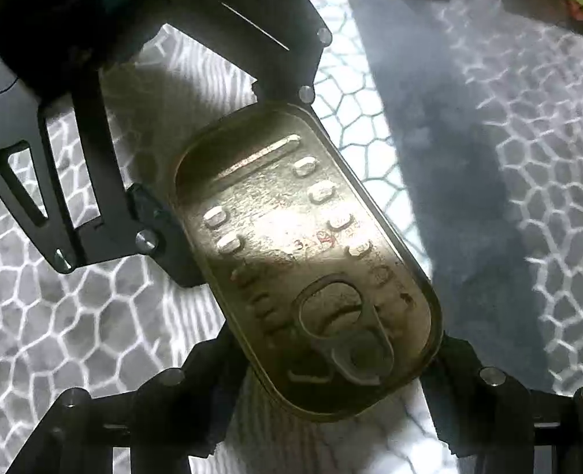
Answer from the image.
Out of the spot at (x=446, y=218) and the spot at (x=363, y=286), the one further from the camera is the spot at (x=446, y=218).
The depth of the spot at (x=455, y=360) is 82 millimeters.
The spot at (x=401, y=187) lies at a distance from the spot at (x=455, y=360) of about 185 millimeters.
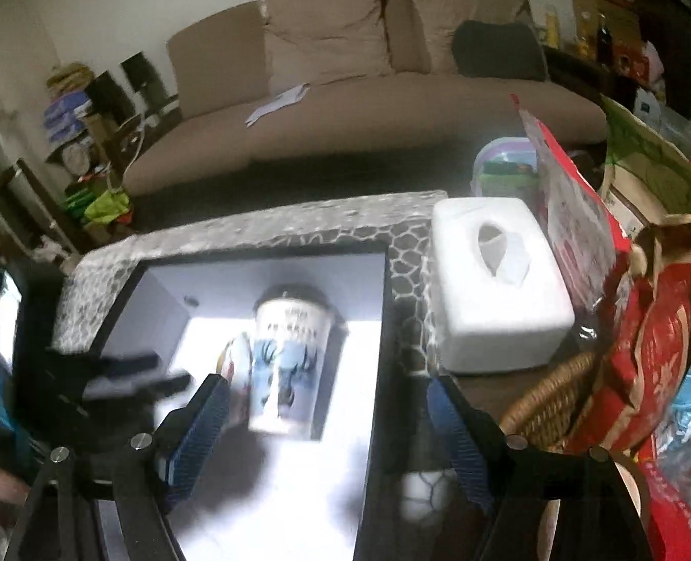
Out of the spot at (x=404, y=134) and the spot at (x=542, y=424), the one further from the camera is the spot at (x=404, y=134).
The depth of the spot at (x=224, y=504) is 227 millimeters.
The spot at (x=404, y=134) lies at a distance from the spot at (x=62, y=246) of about 1574 millimeters.
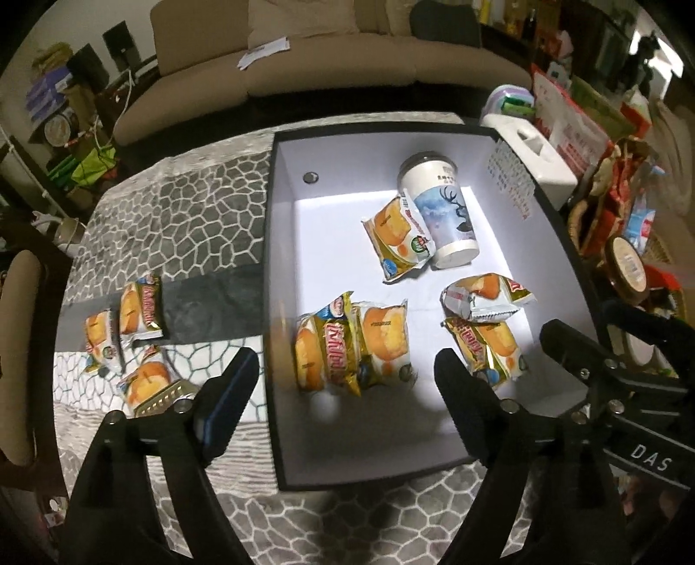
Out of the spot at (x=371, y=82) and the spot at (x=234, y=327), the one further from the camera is the spot at (x=371, y=82).
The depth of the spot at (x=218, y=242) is 340 millimeters.
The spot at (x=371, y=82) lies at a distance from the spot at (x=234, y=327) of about 923 millimeters.
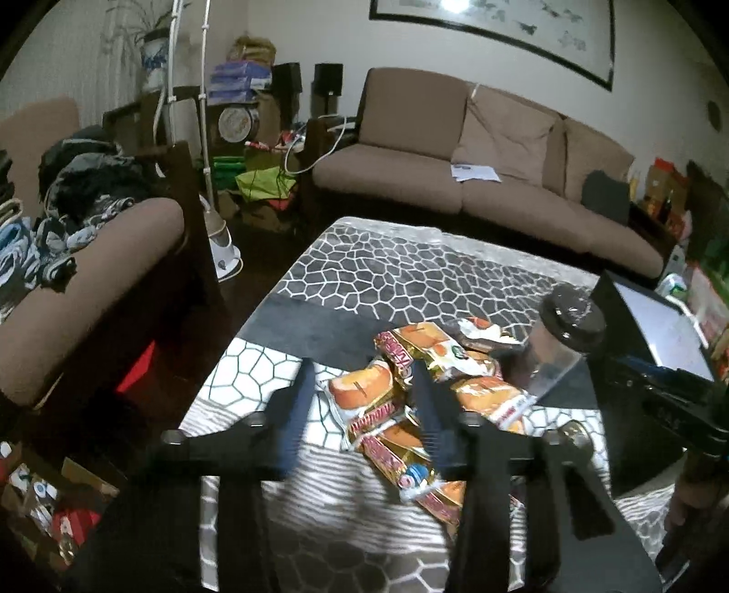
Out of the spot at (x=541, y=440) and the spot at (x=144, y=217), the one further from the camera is the spot at (x=144, y=217).
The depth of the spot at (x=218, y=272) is 1033 millimeters.
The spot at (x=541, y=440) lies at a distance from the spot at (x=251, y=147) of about 1469 millimeters.
